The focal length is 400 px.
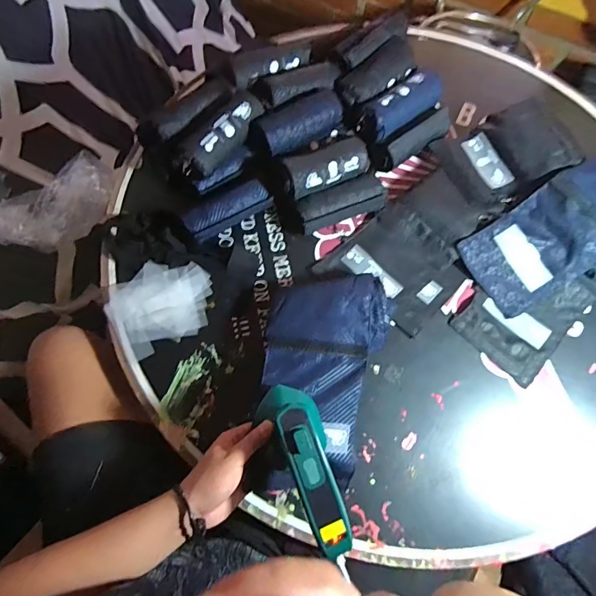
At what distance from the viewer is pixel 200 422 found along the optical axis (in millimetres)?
562

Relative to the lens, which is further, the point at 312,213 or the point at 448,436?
the point at 312,213

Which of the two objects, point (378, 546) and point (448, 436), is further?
point (448, 436)

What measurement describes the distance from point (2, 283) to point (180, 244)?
2.211 feet

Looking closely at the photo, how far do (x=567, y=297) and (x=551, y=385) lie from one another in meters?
0.144

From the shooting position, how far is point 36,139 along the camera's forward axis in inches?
40.09

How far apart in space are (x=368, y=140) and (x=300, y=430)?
496mm

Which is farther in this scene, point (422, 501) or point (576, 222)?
point (576, 222)

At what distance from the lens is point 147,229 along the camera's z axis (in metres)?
0.650

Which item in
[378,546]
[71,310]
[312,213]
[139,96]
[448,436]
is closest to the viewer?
[378,546]

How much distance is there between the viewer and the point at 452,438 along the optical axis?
1.850 ft

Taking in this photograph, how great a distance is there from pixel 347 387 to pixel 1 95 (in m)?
1.097

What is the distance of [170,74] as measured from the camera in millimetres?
1121

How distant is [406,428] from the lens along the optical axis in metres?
0.566

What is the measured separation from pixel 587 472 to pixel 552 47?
122.5 centimetres

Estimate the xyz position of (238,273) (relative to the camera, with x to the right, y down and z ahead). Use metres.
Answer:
(-0.094, -0.038, 0.637)

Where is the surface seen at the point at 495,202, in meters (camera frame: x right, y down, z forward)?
(0.320, -0.154, 0.662)

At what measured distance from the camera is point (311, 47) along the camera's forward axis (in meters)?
0.687

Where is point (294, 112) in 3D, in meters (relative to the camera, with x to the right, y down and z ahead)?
(-0.006, -0.289, 0.636)

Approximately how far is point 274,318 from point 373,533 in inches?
12.07

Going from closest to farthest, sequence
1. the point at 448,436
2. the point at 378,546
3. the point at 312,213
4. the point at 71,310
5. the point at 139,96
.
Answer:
the point at 378,546 < the point at 448,436 < the point at 312,213 < the point at 71,310 < the point at 139,96

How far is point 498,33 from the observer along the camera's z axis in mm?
1030

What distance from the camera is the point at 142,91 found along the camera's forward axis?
113.5cm
